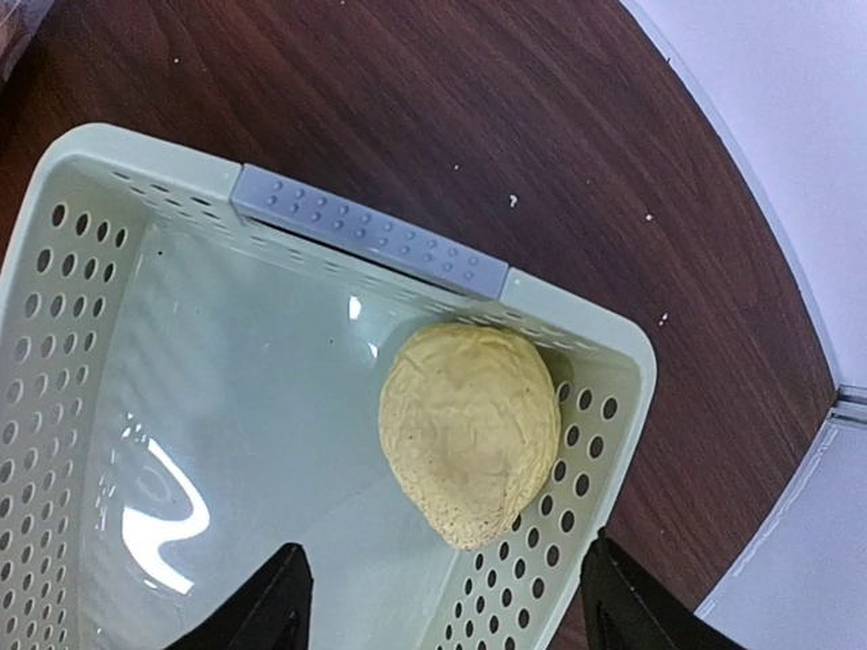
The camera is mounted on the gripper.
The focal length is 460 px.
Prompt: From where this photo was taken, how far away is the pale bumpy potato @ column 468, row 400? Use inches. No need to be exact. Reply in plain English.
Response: Somewhere near 6 inches.

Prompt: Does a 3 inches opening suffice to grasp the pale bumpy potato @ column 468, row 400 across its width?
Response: Yes

